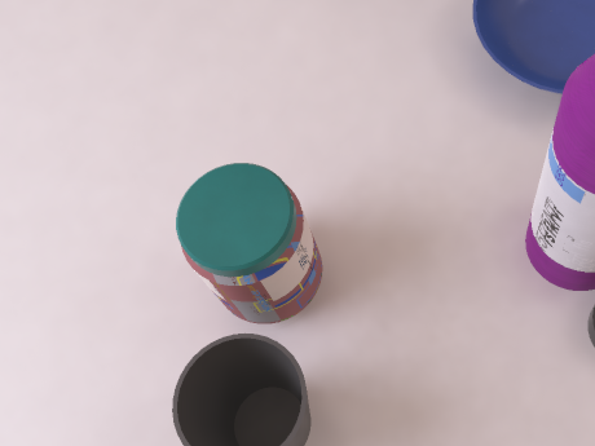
Tell me which of the jar near column 250, row 242 and the spot at pixel column 528, row 20 is more distant from the lens.
the spot at pixel column 528, row 20

Looking at this photo, is the spot at pixel column 562, row 188 or the spot at pixel column 168, row 357 farther from where the picture was taken?
the spot at pixel column 168, row 357

For this image, is the spot at pixel column 302, row 296 less than 70 cm away from the camera?
yep

nearer the camera? the spot at pixel column 512, row 40 or the spot at pixel column 188, row 247
the spot at pixel column 188, row 247

How far is the cup near column 242, row 403 from me, looking through this camera? No need to be exact.
53 cm

Estimate the distance from the camera to the spot at pixel column 563, row 286. No need to be exact.
52 cm

